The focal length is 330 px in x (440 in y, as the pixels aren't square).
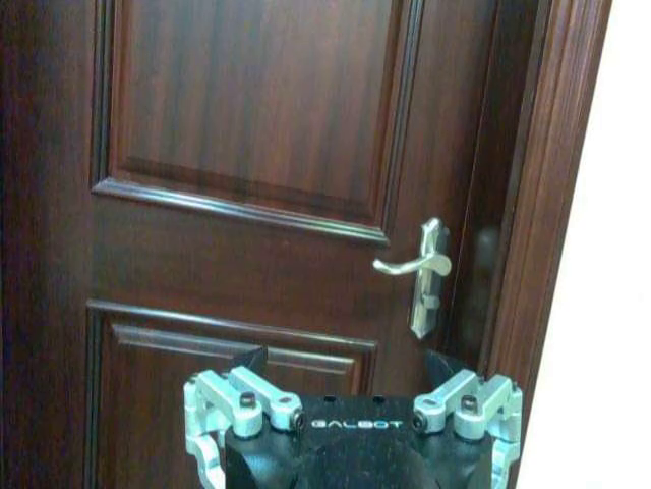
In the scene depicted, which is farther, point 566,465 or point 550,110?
point 566,465

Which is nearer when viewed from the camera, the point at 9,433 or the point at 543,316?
the point at 543,316

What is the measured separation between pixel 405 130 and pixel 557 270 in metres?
0.258

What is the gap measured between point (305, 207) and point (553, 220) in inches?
13.58

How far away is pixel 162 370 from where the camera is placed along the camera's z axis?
0.533 metres

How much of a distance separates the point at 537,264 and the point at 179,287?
1.710ft

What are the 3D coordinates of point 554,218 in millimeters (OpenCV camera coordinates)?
(293, -27, 436)

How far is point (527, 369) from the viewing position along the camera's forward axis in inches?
18.06

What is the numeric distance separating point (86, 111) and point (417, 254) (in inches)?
20.69

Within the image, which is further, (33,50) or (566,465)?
(566,465)

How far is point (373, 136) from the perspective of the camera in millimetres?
517

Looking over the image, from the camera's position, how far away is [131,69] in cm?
47.9

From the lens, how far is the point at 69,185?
1.602 ft

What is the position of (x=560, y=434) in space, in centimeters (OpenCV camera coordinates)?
(34.8, 21.6, 50.4)

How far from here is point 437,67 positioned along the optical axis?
510 millimetres

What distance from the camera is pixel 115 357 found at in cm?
52.5

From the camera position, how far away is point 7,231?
19.16 inches

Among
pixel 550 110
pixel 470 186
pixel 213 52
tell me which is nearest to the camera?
pixel 550 110

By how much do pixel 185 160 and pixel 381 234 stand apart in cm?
31.6

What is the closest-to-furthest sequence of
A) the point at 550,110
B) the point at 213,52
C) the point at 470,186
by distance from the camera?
the point at 550,110
the point at 213,52
the point at 470,186

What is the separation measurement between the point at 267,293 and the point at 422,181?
0.283m

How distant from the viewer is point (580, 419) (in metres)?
0.503

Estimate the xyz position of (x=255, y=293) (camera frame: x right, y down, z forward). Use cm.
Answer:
(-12.2, 5.7, 53.0)
